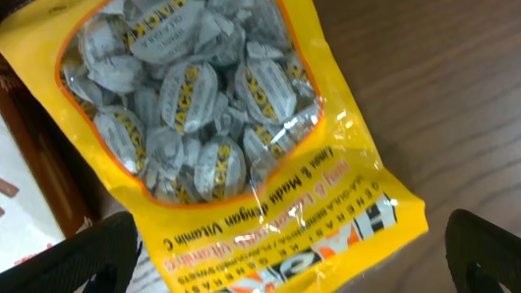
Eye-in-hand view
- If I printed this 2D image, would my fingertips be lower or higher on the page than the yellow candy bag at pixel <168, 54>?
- The fingertips are lower in the 2D image.
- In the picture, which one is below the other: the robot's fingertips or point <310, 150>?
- The robot's fingertips appear below point <310, 150> in the picture.
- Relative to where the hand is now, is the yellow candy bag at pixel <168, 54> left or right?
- Confirmed: left.
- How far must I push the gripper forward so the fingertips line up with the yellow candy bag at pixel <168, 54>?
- 1.4 in along the approach axis.
